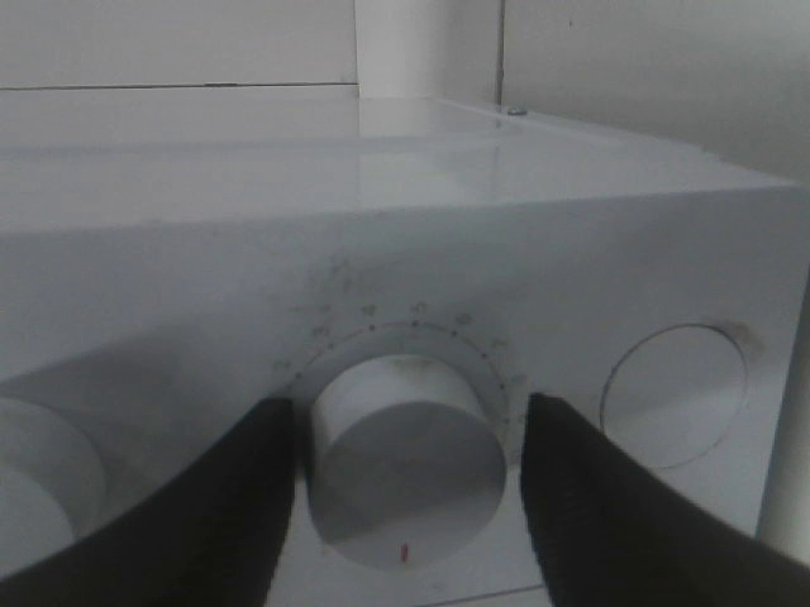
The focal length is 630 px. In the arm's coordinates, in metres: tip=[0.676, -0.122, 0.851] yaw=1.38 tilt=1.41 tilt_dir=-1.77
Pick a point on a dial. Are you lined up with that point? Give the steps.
Dial: pixel (403, 381)
Where the gripper would land, going straight down: (405, 444)
Error right in the image ≈ 0.002 m
Error up in the image ≈ 0.015 m
Image right, in the arm's axes = (cos(yaw), sin(yaw)) = (cos(1.38), sin(1.38)) = (0.190, 0.982)
Image up, in the arm's axes = (-sin(yaw), cos(yaw)) = (-0.982, 0.190)
Move = error right * image right + error up * image up = 0.002 * (0.190, 0.982) + 0.015 * (-0.982, 0.190) = (-0.014, 0.005) m
Goal = tip + move = (0.676, -0.122) + (-0.014, 0.005) = (0.662, -0.117) m
Distance to move = sqrt((-0.014)^2 + 0.005^2) = 0.015 m
Lined up (within 0.02 m)? 0.015 < 0.02, so yes
